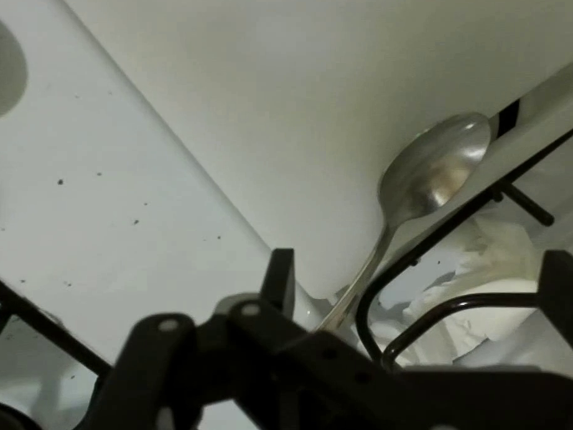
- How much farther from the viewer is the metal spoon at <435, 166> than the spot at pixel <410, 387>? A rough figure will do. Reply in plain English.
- The metal spoon at <435, 166> is farther by 12 cm.
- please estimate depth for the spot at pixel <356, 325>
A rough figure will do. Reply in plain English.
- Depth: 27 cm.
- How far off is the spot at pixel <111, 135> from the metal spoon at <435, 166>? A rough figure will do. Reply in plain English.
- Around 14 cm.
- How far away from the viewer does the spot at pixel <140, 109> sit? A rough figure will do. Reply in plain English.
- Its depth is about 19 cm.
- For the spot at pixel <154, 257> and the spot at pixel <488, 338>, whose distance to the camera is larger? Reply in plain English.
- The spot at pixel <488, 338>.
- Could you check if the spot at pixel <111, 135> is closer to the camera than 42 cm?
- Yes
